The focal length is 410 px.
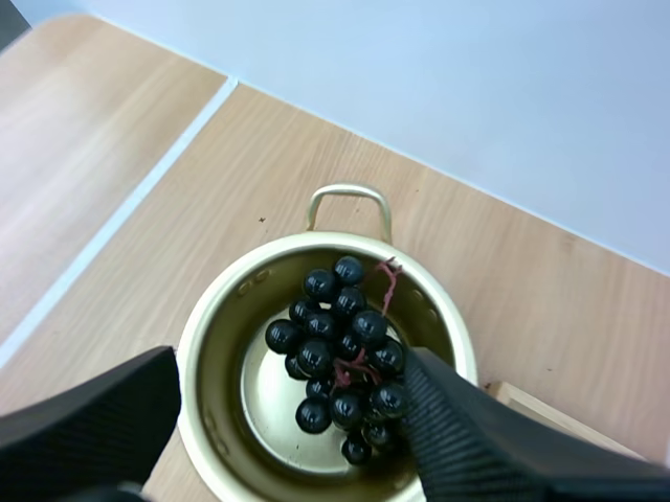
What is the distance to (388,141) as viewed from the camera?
0.358m

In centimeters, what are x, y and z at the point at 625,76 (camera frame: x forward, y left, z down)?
(21.3, -15.3, -9.5)

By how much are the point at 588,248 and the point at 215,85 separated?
14.44 inches

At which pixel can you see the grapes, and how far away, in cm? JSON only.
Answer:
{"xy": [340, 346], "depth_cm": 22.8}

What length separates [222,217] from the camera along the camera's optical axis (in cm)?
33.6

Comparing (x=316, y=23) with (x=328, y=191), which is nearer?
(x=328, y=191)

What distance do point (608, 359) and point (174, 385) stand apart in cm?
31.1

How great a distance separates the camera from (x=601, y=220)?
31.0 cm

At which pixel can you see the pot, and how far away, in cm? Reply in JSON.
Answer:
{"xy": [210, 325], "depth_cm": 23.5}

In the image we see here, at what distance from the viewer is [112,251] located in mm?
321

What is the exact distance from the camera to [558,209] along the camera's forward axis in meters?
0.324

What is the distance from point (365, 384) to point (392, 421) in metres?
0.024

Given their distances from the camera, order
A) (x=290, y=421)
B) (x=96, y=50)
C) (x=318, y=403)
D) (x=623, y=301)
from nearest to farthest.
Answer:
(x=318, y=403) < (x=290, y=421) < (x=623, y=301) < (x=96, y=50)

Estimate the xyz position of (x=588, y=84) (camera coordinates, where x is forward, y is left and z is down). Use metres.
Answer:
(0.226, -0.142, -0.097)

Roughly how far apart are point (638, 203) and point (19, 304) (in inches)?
17.91

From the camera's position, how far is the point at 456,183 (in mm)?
354

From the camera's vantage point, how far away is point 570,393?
0.288 m

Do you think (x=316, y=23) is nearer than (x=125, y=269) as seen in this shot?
Yes

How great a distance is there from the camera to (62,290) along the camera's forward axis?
0.308 m
